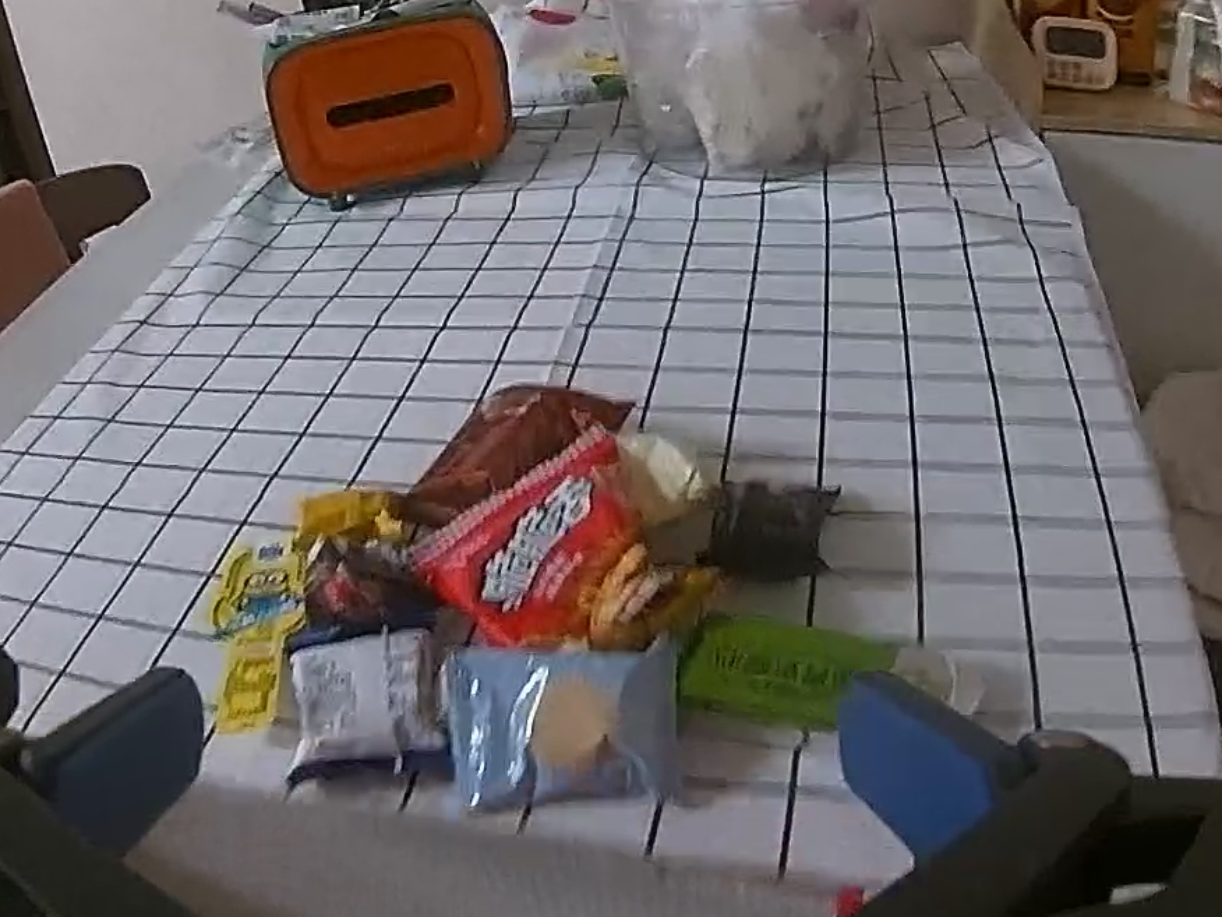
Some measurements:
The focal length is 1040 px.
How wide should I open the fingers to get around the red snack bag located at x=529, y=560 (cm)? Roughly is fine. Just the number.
8
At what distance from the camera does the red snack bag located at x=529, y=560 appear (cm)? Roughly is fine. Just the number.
41
